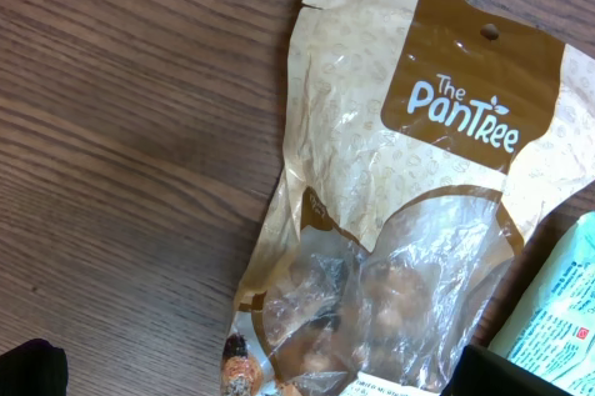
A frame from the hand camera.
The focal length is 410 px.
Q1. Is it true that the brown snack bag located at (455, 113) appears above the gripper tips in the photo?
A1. yes

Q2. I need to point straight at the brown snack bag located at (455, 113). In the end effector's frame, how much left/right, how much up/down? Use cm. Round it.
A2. right: 8 cm, up: 4 cm

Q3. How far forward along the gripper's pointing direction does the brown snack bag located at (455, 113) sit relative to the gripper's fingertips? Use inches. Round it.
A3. approx. 4 in

